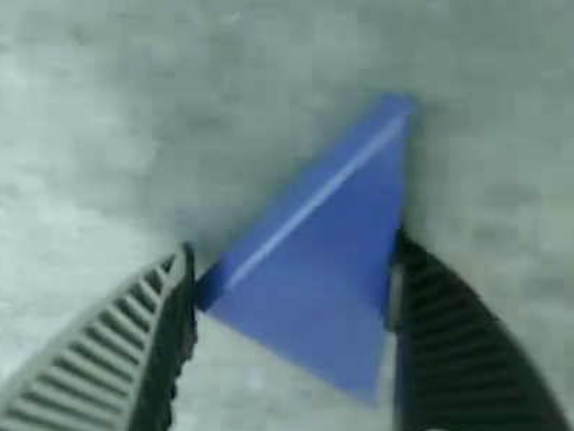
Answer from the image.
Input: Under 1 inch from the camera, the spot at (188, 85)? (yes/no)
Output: No.
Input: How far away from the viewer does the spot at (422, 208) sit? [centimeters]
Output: 10.2 centimeters.
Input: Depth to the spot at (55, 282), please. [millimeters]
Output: 107 millimeters.
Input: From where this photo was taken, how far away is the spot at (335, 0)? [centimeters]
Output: 8.1 centimeters.
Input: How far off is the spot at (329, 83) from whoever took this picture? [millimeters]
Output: 88 millimeters.
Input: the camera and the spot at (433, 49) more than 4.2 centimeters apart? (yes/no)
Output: Yes.
